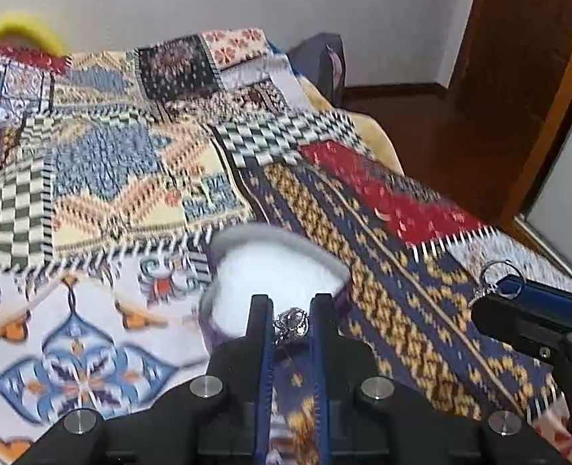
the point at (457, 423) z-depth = 0.07 m
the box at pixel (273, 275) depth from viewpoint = 0.28 m
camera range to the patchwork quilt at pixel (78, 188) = 0.33 m
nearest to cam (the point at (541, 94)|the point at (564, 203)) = the point at (564, 203)
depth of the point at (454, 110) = 2.08 m
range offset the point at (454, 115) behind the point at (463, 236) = 1.72 m
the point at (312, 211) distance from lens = 0.35 m
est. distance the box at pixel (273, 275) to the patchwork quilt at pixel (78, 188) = 0.20 m
